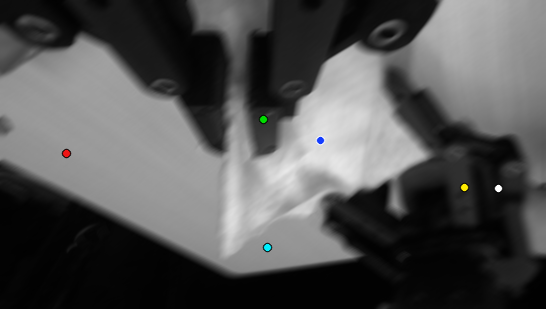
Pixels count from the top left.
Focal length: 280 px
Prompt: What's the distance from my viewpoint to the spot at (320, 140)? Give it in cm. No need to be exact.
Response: 12 cm

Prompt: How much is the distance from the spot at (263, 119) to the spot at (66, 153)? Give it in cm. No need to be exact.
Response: 40 cm

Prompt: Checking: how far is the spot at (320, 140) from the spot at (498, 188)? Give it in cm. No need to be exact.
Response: 9 cm

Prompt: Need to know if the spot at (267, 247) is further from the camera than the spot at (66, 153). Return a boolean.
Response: True

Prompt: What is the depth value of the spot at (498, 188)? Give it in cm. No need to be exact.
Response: 13 cm

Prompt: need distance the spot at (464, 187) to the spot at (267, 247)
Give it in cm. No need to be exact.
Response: 46 cm

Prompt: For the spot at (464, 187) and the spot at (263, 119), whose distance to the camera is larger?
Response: The spot at (464, 187)

